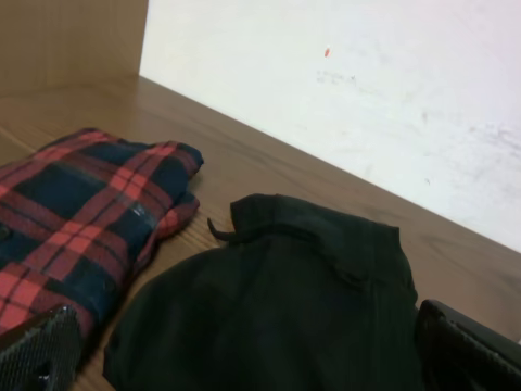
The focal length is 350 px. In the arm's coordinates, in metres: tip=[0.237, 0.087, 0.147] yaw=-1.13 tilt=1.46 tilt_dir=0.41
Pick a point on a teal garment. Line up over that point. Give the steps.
Teal garment: pixel (282, 313)
Where the gripper would land: below the picture
Gap right in the picture ≈ 0.067 m
Gap up in the picture ≈ 0.104 m
Picture right, in the arm's axes = (cos(yaw), sin(yaw)) = (cos(-1.13), sin(-1.13)) = (0.427, -0.904)
Picture up, in the arm's axes = (-sin(yaw), cos(yaw)) = (0.904, 0.427)
Move = gap right × picture right + gap up × picture up = 0.067 × (0.427, -0.904) + 0.104 × (0.904, 0.427) = (0.123, -0.016) m
New position = tip + move = (0.237, 0.087) + (0.123, -0.016) = (0.360, 0.071) m
Length of the move = √(0.123² + (-0.016)²) = 0.124 m
Lined up to begin with (within 0.02 m)? 0.124 ≥ 0.02, so no
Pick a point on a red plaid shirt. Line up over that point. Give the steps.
Red plaid shirt: pixel (34, 242)
Where the gripper would land: below the picture
Gap right in the picture ≈ -0.111 m
Gap up in the picture ≈ 0.119 m
Picture right, in the arm's axes = (cos(yaw), sin(yaw)) = (cos(-1.13), sin(-1.13)) = (0.427, -0.904)
Picture up, in the arm's axes = (-sin(yaw), cos(yaw)) = (0.904, 0.427)
Move = gap right × picture right + gap up × picture up = -0.111 × (0.427, -0.904) + 0.119 × (0.904, 0.427) = (0.060, 0.151) m
New position = tip + move = (0.237, 0.087) + (0.060, 0.151) = (0.297, 0.238) m
Length of the move = √(0.060² + 0.151²) = 0.162 m
Lined up to begin with (within 0.02 m)? 0.162 ≥ 0.02, so no
